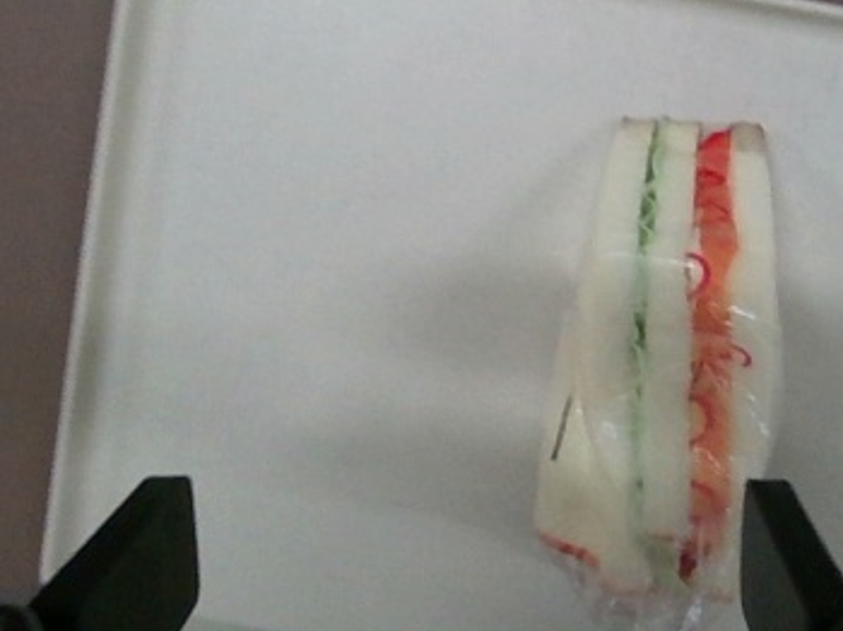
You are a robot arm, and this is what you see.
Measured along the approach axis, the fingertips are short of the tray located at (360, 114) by 161mm.
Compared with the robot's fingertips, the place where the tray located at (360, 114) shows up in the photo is higher.
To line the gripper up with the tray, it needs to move 49mm left.
